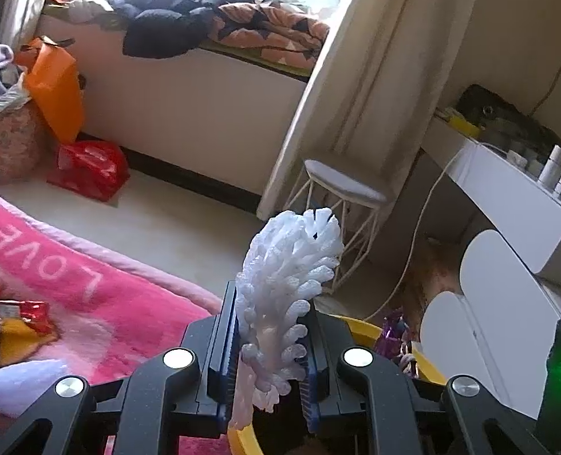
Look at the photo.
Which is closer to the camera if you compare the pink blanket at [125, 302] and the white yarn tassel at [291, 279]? The white yarn tassel
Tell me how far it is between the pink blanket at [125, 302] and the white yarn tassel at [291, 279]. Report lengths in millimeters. 301 millimetres
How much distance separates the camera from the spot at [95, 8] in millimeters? 1235 millimetres
